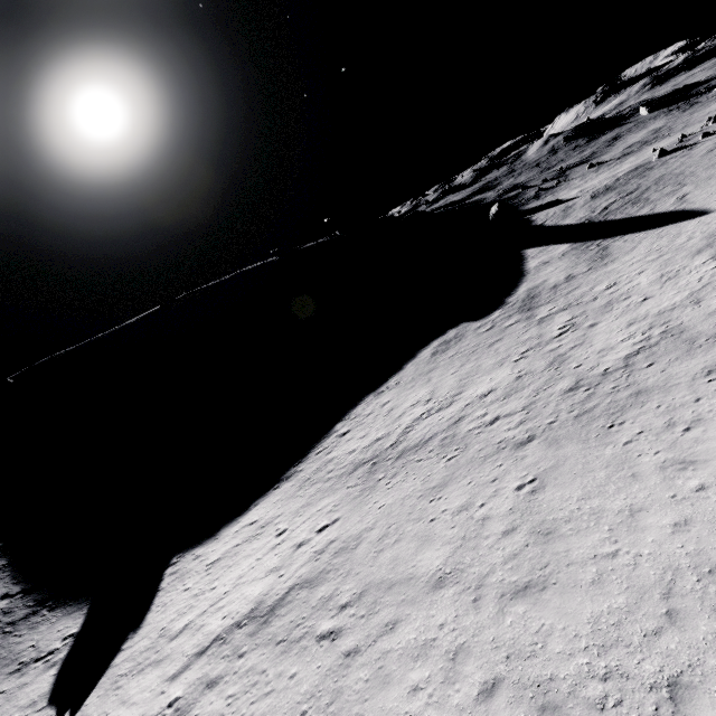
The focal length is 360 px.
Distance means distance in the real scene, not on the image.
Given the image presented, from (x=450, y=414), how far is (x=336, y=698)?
532 inches

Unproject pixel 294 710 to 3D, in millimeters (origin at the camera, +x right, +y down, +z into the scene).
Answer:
(-1693, 9451, 9586)

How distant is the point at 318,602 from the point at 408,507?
189 inches

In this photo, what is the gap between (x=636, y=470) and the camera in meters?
10.5

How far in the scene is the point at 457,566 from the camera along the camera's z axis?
10.9m

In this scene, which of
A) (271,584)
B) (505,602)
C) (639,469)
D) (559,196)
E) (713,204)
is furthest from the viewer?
(559,196)

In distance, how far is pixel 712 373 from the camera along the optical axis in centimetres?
1254

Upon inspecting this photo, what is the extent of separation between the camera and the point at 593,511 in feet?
32.9

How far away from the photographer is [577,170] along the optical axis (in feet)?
260

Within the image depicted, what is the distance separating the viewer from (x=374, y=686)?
9.00 metres

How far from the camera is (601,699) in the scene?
652 centimetres

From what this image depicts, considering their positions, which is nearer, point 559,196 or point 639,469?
point 639,469

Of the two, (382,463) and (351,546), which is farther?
(382,463)

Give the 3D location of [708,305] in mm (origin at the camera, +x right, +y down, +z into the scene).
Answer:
(16226, -2407, 16562)

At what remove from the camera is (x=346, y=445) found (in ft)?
81.0

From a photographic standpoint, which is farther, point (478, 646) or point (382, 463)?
point (382, 463)

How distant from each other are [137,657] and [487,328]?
1170 inches

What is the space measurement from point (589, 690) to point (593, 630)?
3.76 ft

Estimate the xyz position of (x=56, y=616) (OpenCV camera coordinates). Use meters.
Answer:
(-18.90, 16.23, 22.44)

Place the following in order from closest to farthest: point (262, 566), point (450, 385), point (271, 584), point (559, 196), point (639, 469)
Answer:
point (639, 469) < point (271, 584) < point (262, 566) < point (450, 385) < point (559, 196)

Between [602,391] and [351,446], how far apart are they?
14740mm

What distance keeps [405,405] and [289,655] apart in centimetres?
1578

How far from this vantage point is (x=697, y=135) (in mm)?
49156
